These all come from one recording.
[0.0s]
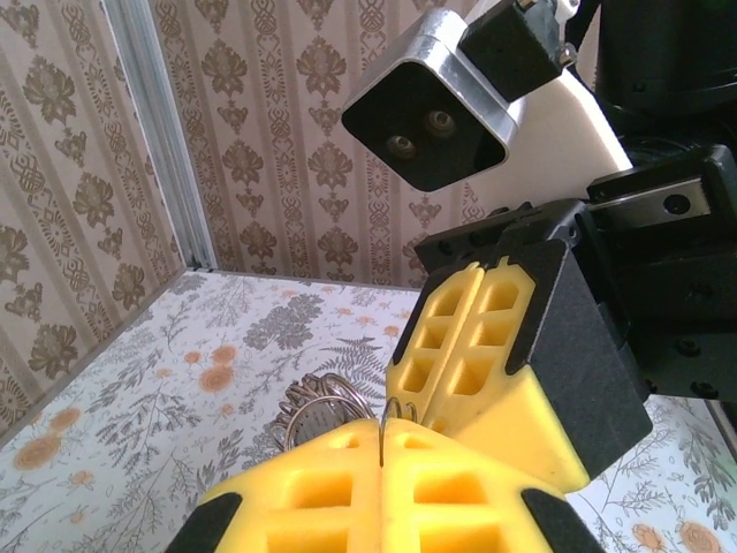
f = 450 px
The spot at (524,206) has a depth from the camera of 152 mm.
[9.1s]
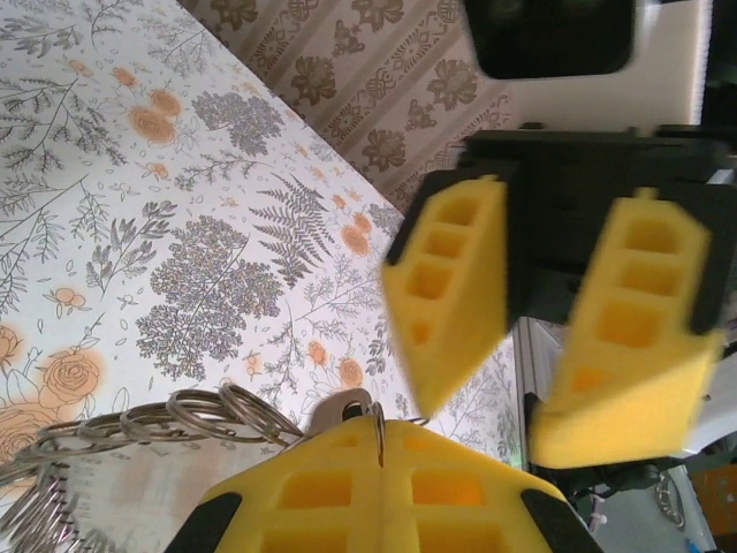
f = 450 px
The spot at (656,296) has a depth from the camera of 91 mm.
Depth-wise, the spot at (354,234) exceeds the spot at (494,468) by 465 mm.
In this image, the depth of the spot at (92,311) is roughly 281 mm.
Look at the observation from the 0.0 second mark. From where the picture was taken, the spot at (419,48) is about 114 mm away.
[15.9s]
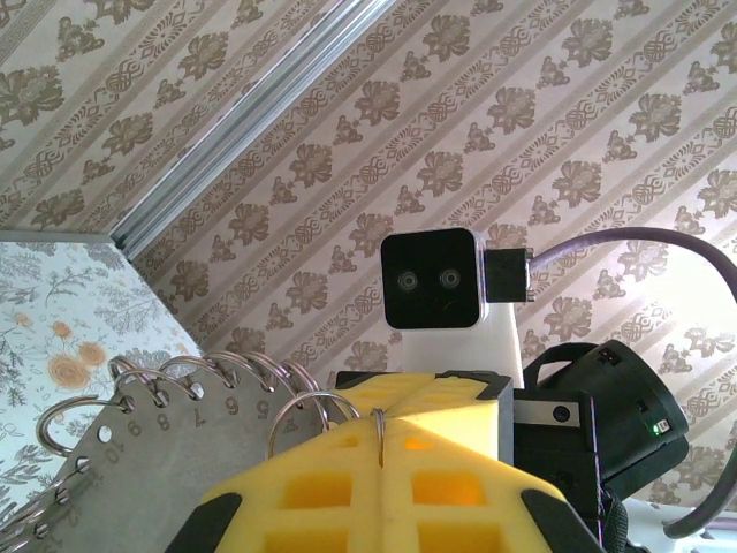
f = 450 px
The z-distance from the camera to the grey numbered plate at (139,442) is 110 mm.
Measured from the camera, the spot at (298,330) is 704 mm away.
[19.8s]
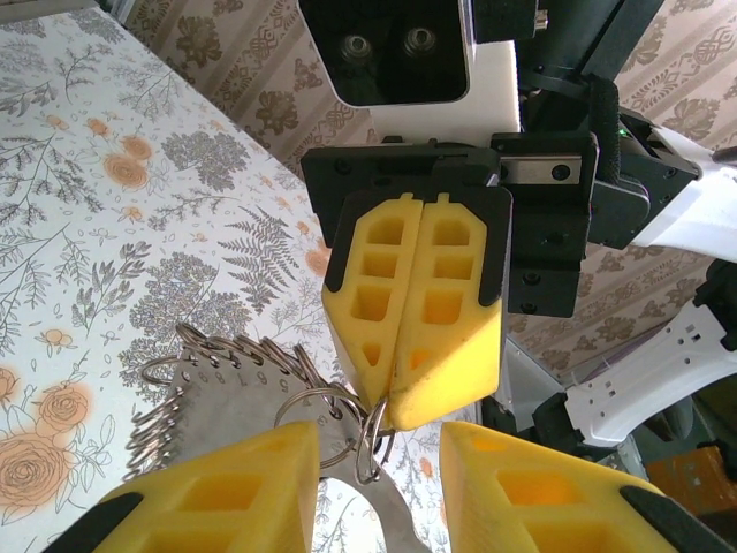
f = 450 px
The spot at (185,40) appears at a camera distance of 635 mm.
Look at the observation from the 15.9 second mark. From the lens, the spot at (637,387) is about 211 mm away.
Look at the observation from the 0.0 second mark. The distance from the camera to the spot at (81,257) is 574 mm.
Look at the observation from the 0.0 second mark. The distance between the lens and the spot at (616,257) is 133 mm.
